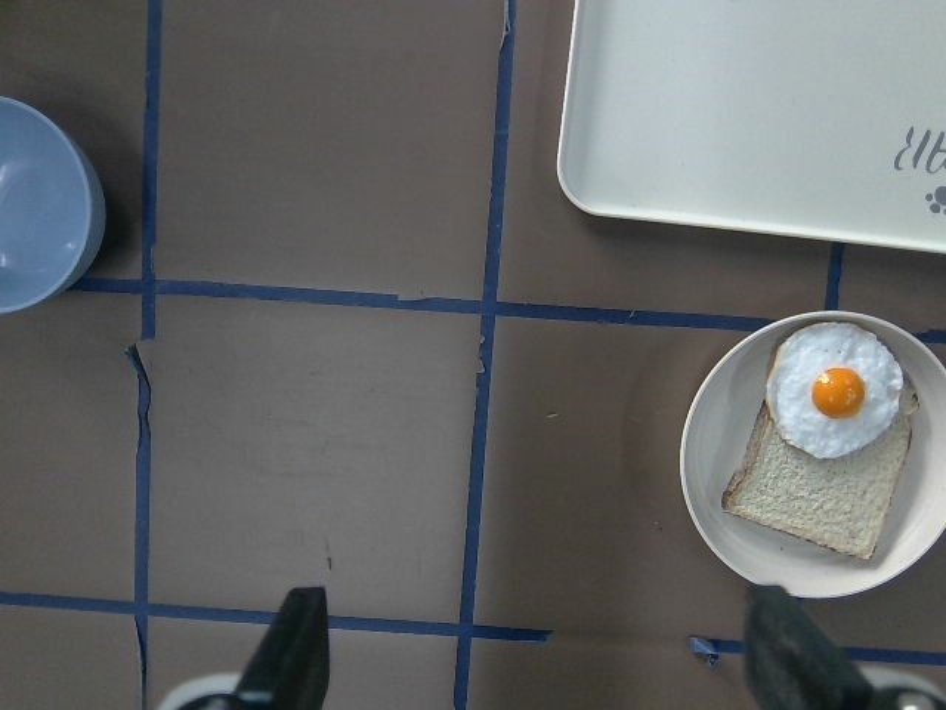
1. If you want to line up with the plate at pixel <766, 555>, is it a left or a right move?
Pretty sure it's right.
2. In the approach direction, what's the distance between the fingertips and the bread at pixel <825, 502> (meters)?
0.305 meters from the fingertips.
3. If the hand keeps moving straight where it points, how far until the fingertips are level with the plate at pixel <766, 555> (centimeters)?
Estimated 31.4 centimeters.
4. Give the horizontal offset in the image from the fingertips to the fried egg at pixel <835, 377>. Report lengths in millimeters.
I'd say 224 millimeters to the right.
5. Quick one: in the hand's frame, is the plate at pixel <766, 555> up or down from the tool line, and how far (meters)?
In the gripper frame, the vertical correction needed to align with the plate at pixel <766, 555> is 0.117 meters down.
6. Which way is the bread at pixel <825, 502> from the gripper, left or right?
For the bread at pixel <825, 502>, it's right.
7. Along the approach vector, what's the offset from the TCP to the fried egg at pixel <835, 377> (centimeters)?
29.3 centimeters.
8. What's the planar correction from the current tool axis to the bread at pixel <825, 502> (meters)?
You'd move 0.228 meters to the right and 0.075 meters down.
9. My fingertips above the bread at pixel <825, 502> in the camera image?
No.
